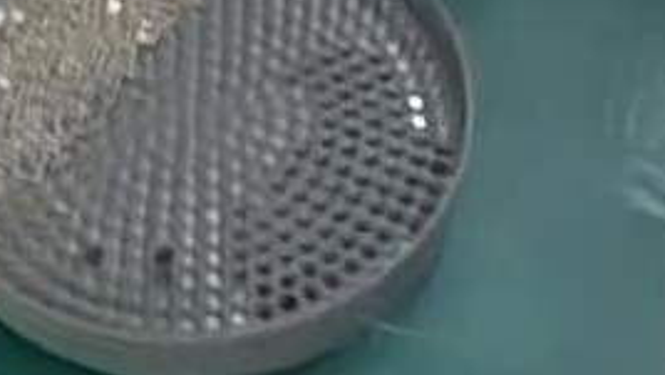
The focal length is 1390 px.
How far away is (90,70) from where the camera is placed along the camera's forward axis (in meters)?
0.30

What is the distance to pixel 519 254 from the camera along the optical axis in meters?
0.28

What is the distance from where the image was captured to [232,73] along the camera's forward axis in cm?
30.2

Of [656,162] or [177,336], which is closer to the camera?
[177,336]

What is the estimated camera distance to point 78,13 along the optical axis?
0.30m

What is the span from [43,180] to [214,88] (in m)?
0.04

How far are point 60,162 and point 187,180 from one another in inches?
1.06

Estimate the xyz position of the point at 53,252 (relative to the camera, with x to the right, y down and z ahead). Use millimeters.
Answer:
(-56, 13, 275)

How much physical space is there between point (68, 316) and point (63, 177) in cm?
3.3

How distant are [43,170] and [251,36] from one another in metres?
0.06

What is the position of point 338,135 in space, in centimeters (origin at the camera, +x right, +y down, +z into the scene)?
(0.1, -1.1, 29.5)

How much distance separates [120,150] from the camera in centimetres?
28.9

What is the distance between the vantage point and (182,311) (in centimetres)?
27.0

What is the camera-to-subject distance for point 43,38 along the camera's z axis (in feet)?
0.98

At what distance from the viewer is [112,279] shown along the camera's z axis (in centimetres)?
27.3

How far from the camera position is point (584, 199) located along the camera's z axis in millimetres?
293

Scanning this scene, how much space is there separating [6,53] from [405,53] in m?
0.09

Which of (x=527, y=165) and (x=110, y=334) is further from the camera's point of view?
(x=527, y=165)

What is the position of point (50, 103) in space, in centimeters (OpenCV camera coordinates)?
(-6.0, -1.8, 29.3)
